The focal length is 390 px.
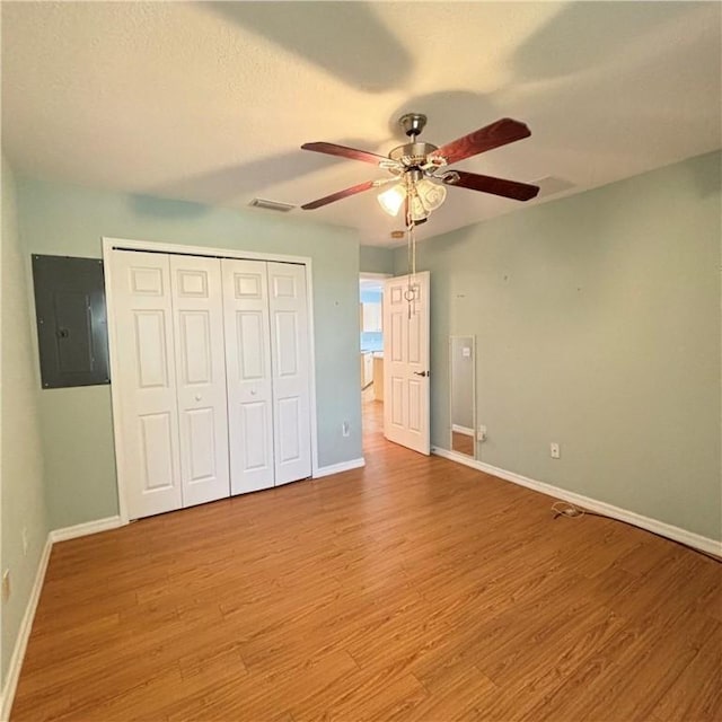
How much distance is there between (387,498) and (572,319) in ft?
6.90

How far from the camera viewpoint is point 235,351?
3303 mm

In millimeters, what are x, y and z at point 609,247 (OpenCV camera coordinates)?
(1820, -830, 2834)

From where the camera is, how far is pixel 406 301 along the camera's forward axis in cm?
445

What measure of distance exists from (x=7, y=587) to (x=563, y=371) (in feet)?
11.8

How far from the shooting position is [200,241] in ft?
10.2

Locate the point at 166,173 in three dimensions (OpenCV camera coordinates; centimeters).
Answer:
(-125, -121, 249)

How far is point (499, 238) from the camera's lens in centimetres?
360

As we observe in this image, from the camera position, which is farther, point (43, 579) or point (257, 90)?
point (43, 579)

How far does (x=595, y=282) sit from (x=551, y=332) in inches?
19.8

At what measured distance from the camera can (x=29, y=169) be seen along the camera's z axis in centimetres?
239

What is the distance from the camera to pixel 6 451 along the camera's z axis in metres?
1.72

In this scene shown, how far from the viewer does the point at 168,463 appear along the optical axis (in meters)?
3.07

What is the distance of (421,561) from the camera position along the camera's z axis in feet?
7.84

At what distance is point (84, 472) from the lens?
9.08 feet

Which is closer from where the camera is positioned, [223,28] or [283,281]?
[223,28]

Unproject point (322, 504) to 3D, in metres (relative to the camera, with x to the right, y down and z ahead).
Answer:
(-0.32, 1.19, 3.21)

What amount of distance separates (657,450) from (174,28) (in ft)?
11.4

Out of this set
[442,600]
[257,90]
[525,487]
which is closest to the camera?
[257,90]

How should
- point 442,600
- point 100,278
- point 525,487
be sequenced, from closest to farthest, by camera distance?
point 442,600, point 100,278, point 525,487

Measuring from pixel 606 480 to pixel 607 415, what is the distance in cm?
49

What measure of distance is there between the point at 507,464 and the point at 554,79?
3.01m

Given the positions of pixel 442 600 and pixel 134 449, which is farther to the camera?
pixel 134 449
